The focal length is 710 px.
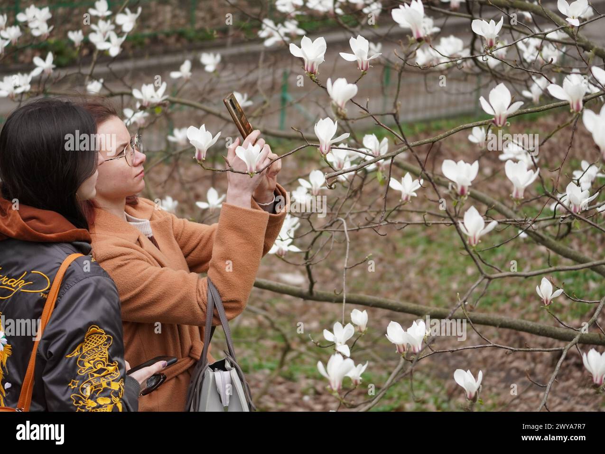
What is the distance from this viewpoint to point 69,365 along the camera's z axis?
1576mm

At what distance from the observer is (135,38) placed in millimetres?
9963

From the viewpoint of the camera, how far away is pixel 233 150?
193 centimetres

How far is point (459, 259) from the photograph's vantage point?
6.61 metres

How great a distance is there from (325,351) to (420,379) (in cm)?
73

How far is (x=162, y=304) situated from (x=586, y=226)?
12.3ft

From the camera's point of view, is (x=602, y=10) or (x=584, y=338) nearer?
(x=584, y=338)

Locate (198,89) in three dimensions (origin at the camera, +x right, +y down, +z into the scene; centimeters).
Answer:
(-78, -103, 528)

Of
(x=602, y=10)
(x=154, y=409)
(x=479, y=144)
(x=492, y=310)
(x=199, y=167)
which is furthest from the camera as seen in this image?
(x=602, y=10)

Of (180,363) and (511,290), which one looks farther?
(511,290)

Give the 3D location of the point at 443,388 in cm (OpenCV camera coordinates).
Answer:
(95, 108, 474)

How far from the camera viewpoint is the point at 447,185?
349 cm

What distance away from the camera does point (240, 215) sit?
191cm

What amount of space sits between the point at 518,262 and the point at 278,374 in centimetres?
244

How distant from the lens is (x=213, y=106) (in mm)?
8388

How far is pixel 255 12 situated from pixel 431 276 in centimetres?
588

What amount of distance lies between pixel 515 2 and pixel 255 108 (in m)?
3.09

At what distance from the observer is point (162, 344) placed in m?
2.02

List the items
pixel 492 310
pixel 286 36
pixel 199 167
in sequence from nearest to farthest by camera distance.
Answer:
pixel 286 36
pixel 492 310
pixel 199 167

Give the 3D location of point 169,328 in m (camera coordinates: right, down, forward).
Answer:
(-0.38, 0.29, 2.03)

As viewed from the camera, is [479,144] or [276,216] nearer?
[276,216]

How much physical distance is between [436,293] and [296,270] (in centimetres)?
145

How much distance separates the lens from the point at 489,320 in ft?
9.84
